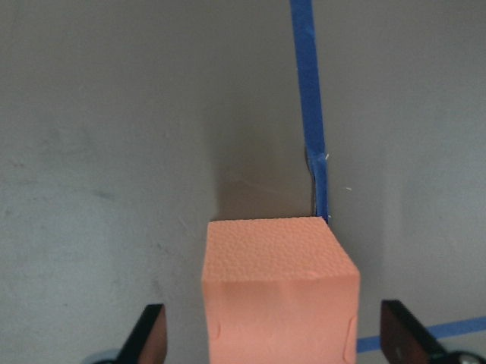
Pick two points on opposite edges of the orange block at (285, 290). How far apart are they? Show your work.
True size ≈ 5.7 cm
Edges: (203, 290), (358, 290)
Apparent size = 358 − 203 = 155 px
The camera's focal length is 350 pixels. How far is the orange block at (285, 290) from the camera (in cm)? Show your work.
Depth = focal length × true size / apparent size = 350 × 5.7 / 155 = 12.9 cm
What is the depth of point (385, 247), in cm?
19.3
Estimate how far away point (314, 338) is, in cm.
13.3
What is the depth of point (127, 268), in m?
0.19
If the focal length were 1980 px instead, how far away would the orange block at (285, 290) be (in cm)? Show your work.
Depth = focal length × true size / apparent size = 1980 × 5.7 / 155 = 72.8 cm
